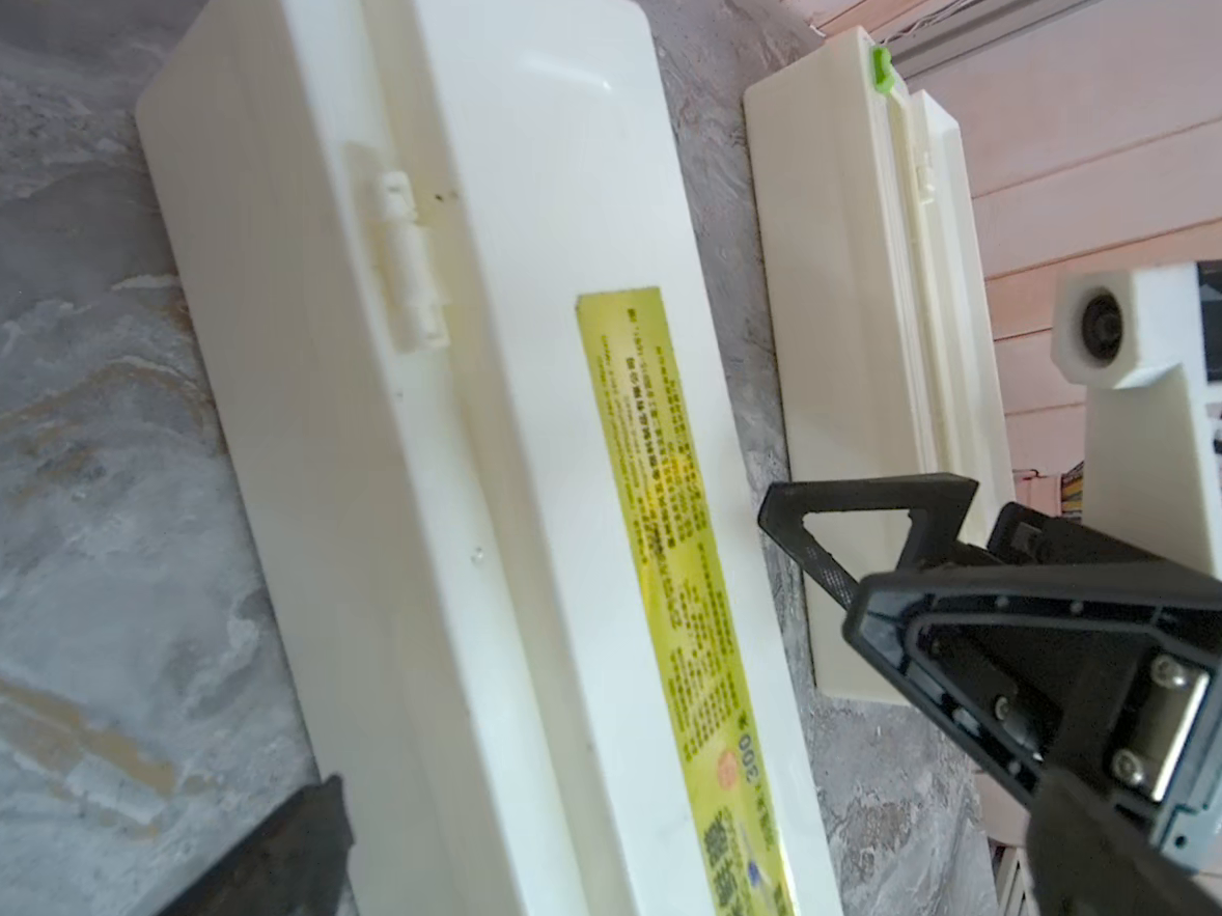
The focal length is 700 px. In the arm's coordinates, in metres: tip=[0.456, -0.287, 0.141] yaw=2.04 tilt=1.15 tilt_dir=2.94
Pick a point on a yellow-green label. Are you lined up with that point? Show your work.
Yellow-green label: at (621, 321)
Going straight down, the gripper lands at: (457, 775)
Offset right in the picture ≈ 0.017 m
Offset up in the picture ≈ 0.082 m
Picture right, in the arm's axes = (cos(yaw), sin(yaw)) = (cos(2.04), sin(2.04)) = (-0.452, 0.892)
Picture up, in the arm's axes = (-sin(yaw), cos(yaw)) = (-0.892, -0.452)
Move = offset right × picture right + offset up × picture up = 0.017 × (-0.452, 0.892) + 0.082 × (-0.892, -0.452) = (-0.081, -0.022) m
New position = tip + move = (0.456, -0.287) + (-0.081, -0.022) = (0.375, -0.309) m
Distance to move = √((-0.081)² + (-0.022)²) = 0.084 m
Lined up (within 0.02 m)? 0.084 ≥ 0.02, so no
